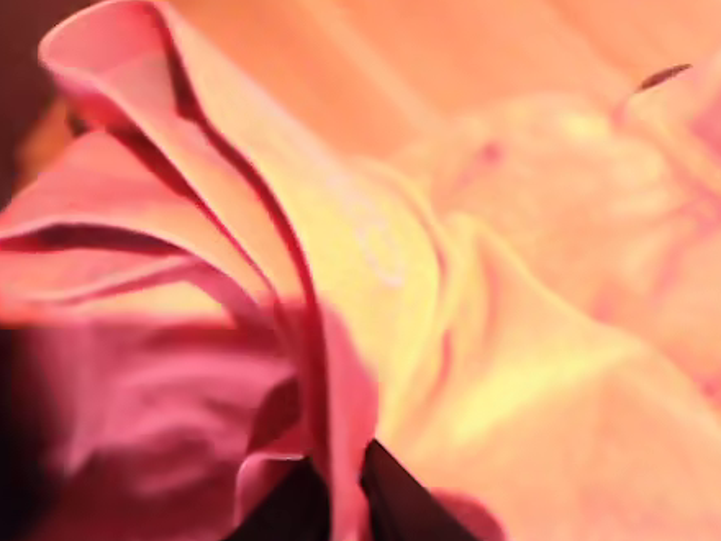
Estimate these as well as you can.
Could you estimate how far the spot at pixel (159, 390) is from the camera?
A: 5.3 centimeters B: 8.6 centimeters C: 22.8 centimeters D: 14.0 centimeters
D
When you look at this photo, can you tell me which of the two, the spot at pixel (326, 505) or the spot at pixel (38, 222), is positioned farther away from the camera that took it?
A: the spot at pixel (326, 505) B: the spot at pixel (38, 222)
B
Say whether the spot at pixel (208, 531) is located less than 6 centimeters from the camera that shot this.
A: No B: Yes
A
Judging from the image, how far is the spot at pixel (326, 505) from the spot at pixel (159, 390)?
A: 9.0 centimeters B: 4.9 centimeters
B
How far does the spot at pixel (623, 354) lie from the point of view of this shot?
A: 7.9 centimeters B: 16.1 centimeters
B
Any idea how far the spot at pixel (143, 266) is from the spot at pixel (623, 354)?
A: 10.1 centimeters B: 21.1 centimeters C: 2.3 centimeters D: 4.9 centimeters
A
